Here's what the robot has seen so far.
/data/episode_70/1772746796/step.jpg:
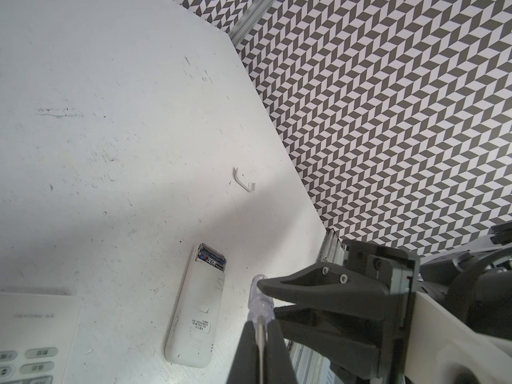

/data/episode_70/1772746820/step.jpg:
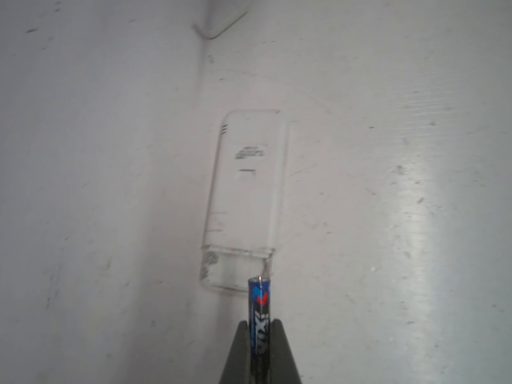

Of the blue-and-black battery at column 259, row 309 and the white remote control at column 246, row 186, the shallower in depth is the blue-and-black battery.
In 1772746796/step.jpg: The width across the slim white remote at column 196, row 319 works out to 5 centimeters.
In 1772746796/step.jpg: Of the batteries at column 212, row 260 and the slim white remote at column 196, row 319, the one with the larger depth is the batteries.
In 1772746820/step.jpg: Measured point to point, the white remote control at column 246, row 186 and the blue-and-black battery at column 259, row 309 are 11 centimeters apart.
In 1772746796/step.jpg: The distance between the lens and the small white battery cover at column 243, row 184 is 45 centimeters.
